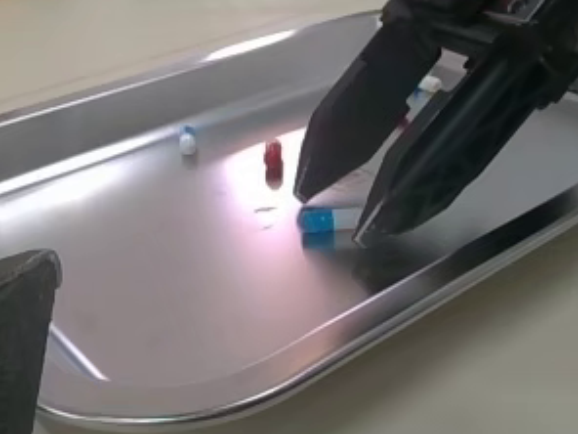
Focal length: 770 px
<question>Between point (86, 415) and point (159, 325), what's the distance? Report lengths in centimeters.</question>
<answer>6.5 cm</answer>
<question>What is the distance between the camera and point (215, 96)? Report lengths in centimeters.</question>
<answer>36.4 cm</answer>
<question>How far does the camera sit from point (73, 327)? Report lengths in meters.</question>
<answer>0.217 m</answer>
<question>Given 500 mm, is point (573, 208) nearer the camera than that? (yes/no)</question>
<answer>Yes</answer>
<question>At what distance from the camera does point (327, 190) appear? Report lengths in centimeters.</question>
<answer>27.9 cm</answer>
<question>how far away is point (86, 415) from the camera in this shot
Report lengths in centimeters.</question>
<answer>15.1 cm</answer>
